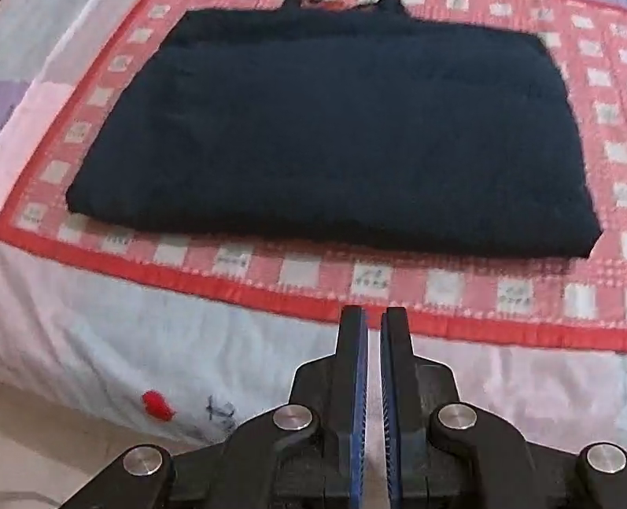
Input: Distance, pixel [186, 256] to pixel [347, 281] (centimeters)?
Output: Somewhere around 19.3 cm.
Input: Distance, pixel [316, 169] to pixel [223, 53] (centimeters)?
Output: Somewhere around 27.9 cm.
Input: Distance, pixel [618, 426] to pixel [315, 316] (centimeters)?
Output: Somewhere around 35.7 cm.
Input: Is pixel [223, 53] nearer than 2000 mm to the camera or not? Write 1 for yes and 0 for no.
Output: 1
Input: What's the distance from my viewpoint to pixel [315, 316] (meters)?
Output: Pixel [315, 316] sits about 0.520 m away.
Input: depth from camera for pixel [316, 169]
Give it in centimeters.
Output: Maybe 58.4 cm.
